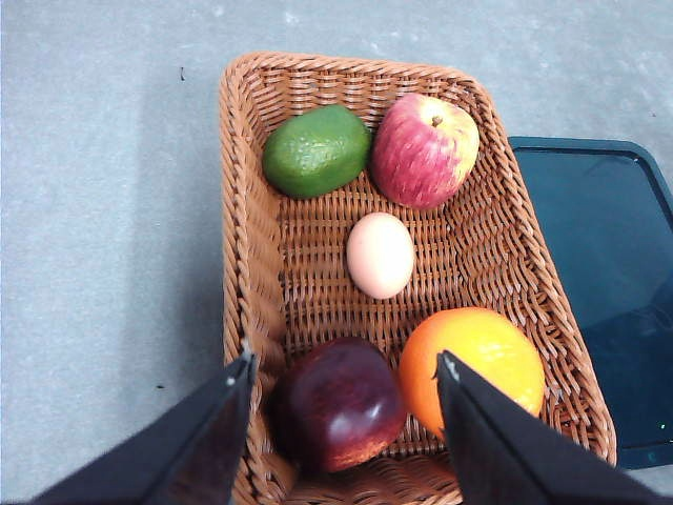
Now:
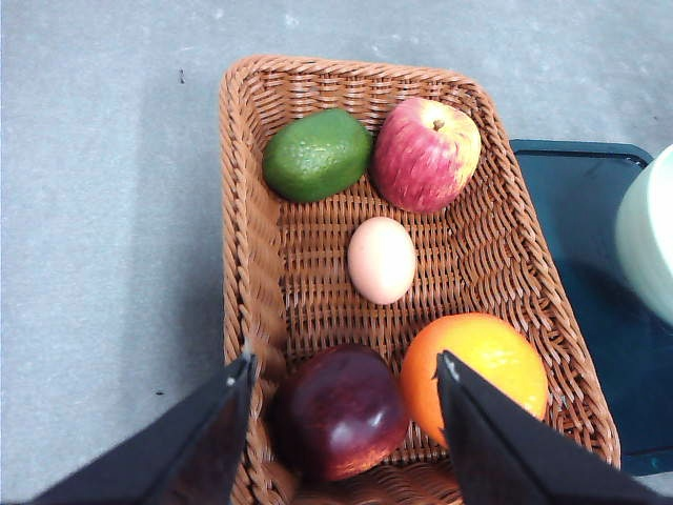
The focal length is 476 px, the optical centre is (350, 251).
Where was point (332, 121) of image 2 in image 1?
[332, 117]
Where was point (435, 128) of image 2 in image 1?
[434, 124]
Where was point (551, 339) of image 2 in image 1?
[548, 333]
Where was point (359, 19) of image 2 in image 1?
[358, 17]
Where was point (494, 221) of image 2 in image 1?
[492, 217]
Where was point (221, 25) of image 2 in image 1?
[221, 23]
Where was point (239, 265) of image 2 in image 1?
[238, 259]
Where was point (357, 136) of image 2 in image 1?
[356, 132]
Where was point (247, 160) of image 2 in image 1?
[247, 156]
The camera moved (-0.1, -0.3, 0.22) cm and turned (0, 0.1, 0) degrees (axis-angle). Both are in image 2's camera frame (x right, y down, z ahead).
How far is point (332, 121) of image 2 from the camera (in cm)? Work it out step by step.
Match in image 1: (332, 117)
Lens distortion: small
Corrected for the turn = (332, 117) rotated by (0, -0.1, 0) degrees = (331, 117)
Disparity in y = 117 − 121 = -4 px, too small to triangulate
Depth by eye ≈ 31.2 cm
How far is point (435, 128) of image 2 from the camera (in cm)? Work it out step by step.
Match in image 1: (434, 124)
Lens distortion: small
Corrected for the turn = (434, 124) rotated by (0, -0.1, 0) degrees = (433, 124)
Disparity in y = 124 − 128 = -4 px, too small to triangulate
Depth by eye ≈ 31.1 cm
